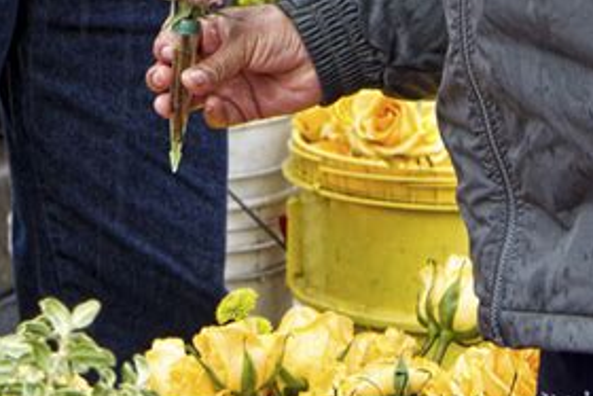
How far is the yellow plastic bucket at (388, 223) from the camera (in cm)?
577.7
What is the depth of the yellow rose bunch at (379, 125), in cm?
578.6
